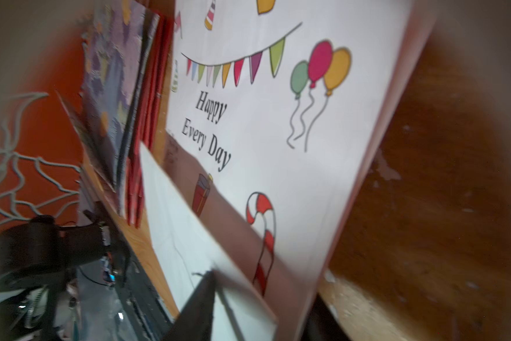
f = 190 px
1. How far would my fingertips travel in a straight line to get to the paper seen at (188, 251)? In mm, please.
41 millimetres
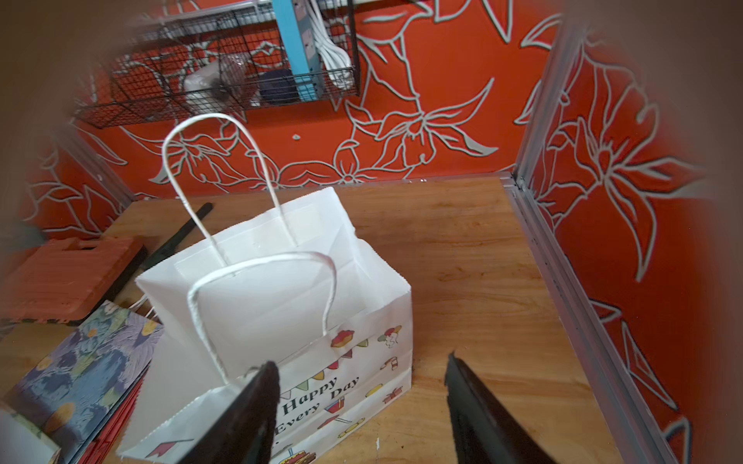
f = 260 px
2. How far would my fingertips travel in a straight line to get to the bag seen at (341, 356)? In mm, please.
147 millimetres
